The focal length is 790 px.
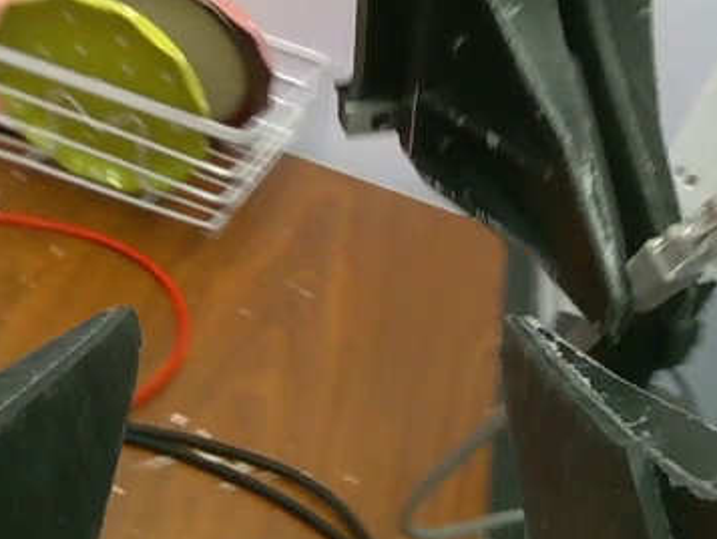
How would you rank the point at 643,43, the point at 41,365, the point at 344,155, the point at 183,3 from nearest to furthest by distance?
1. the point at 41,365
2. the point at 643,43
3. the point at 183,3
4. the point at 344,155

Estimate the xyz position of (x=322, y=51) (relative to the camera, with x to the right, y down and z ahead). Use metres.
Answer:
(-0.041, -0.245, 0.862)

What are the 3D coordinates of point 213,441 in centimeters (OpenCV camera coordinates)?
(-9.1, 10.7, 50.4)

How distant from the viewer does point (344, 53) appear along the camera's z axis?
2.814ft

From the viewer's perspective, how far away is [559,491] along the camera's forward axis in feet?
0.356

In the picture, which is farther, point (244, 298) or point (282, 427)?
point (244, 298)

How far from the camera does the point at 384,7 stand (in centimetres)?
20.8

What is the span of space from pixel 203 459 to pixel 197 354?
0.096 m

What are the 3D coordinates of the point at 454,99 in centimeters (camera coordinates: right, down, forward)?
(2.5, -4.5, 20.4)

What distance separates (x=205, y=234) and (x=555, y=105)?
1.778 feet

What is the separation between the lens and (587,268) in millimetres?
178

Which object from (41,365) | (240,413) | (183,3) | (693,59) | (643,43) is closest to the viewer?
(41,365)

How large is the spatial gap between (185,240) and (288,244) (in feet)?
0.308

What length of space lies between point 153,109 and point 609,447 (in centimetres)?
56.1

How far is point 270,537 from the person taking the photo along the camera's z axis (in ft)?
1.531

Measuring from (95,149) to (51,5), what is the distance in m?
0.128

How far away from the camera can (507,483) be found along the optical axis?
0.553 metres

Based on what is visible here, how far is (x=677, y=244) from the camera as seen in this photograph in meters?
0.154

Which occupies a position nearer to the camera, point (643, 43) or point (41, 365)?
point (41, 365)

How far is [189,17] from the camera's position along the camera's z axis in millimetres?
643

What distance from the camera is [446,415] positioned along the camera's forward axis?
591 millimetres

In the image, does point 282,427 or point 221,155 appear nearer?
point 282,427

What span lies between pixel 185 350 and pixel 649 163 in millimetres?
440
